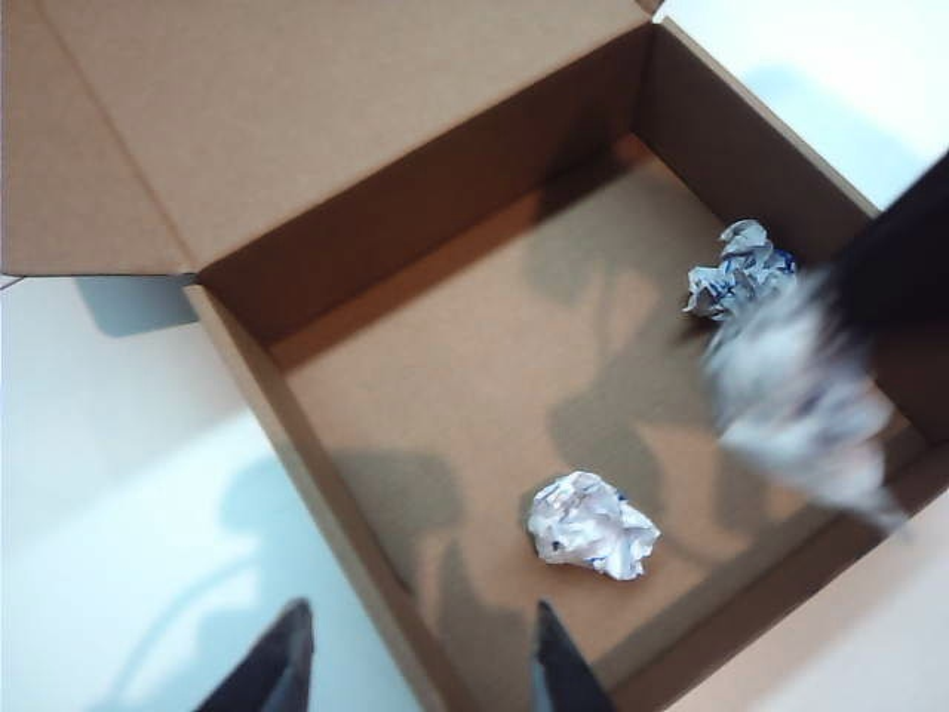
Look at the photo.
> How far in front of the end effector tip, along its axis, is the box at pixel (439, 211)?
20cm
